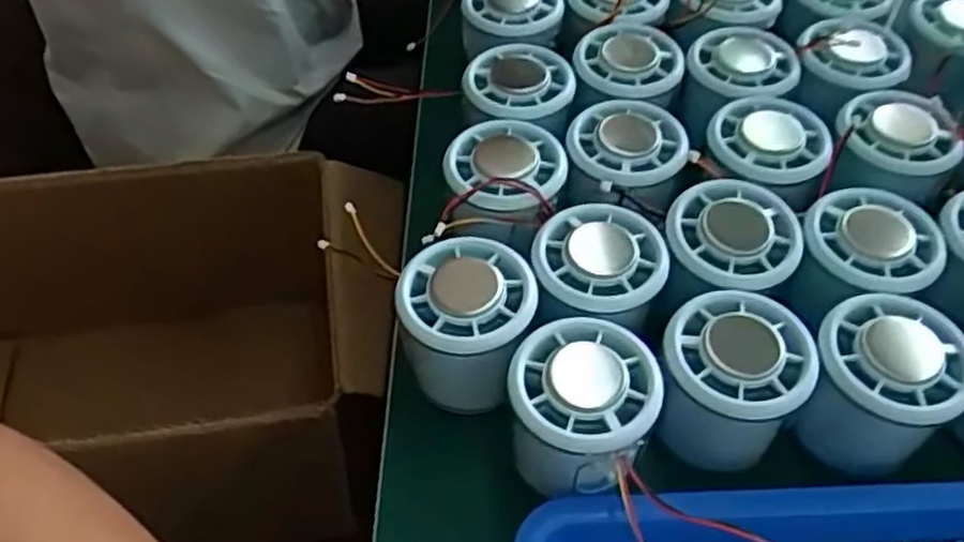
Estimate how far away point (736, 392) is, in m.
0.30
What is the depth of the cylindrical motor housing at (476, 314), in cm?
35.1
